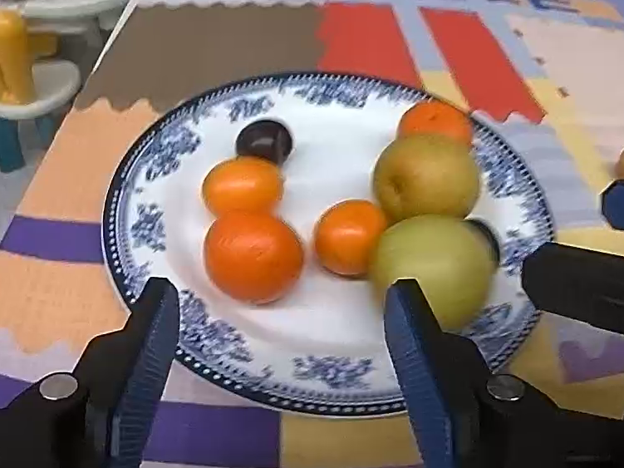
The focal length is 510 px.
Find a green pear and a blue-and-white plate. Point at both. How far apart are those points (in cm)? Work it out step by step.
Green pear: pixel (423, 171), depth ≈ 20.8 cm
Blue-and-white plate: pixel (308, 352), depth ≈ 18.4 cm
Offset in the image plane ≈ 8.3 cm
Depth offset = 20.8 - 18.4 = 2.4 cm
Total distance = √(offset in the image plane² + depth offset²) = √(8.3² + 2.4²) = 8.6 cm
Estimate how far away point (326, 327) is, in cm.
19.6
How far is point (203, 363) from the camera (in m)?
0.173
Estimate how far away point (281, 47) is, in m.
0.381
